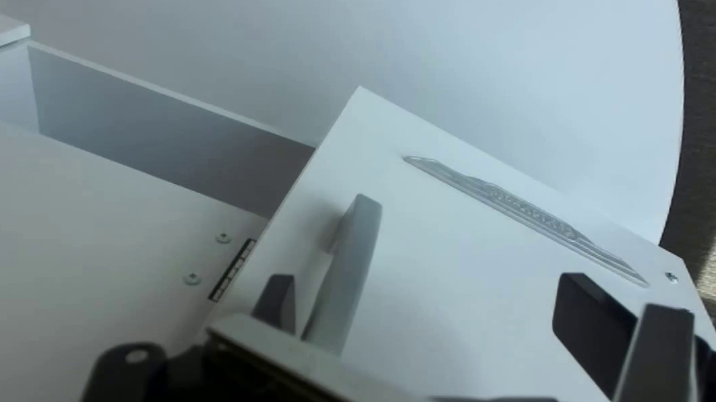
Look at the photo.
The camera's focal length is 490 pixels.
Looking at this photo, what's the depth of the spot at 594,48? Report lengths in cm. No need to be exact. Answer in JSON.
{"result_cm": 35}
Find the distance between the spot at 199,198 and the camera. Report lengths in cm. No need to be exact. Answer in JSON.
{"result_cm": 27}
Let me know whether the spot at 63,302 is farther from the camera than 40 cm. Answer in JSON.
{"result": false}
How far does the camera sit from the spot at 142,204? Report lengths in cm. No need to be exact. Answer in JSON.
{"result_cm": 25}
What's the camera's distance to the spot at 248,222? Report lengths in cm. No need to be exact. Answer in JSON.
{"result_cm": 26}
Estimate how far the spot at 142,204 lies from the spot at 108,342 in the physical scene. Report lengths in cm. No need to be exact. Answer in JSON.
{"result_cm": 9}
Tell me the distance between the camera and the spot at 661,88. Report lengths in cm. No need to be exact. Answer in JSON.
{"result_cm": 35}
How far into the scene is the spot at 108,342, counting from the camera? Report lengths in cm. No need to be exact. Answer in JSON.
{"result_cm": 19}
